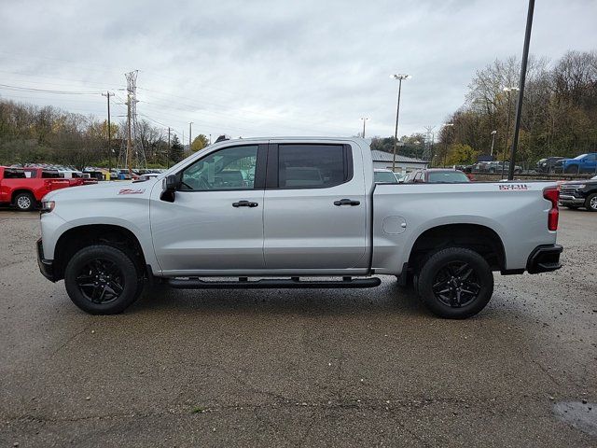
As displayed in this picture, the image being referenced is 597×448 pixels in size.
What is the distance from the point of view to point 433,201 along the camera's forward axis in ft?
14.7

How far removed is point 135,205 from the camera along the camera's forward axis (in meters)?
4.53

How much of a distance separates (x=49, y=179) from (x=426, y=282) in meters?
16.0

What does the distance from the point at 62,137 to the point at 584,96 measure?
77.3 metres

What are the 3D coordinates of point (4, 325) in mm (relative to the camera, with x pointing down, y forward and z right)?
(1047, 4457, -3045)

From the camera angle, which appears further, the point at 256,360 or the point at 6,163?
the point at 6,163

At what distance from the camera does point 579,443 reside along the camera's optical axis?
8.50 ft

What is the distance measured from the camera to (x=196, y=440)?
2.61m

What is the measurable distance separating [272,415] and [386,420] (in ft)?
2.47

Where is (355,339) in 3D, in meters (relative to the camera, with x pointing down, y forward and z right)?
(1.11, 4.15, 0.55)

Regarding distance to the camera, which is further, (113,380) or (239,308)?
(239,308)

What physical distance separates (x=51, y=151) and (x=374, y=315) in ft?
244

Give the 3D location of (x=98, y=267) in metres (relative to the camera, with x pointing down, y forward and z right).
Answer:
(0.47, 4.68, -2.18)

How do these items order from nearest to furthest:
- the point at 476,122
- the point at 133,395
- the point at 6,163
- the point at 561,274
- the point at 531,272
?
the point at 133,395 → the point at 531,272 → the point at 561,274 → the point at 6,163 → the point at 476,122

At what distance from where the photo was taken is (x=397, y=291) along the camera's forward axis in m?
5.83

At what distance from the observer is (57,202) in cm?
459

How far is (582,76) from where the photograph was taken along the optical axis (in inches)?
2450

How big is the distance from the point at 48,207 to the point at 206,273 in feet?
5.97

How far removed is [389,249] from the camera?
4.55 meters

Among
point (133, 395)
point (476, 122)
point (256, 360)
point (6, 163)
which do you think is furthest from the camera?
point (476, 122)

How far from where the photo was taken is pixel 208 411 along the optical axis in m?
2.92

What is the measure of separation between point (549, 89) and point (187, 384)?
70133mm
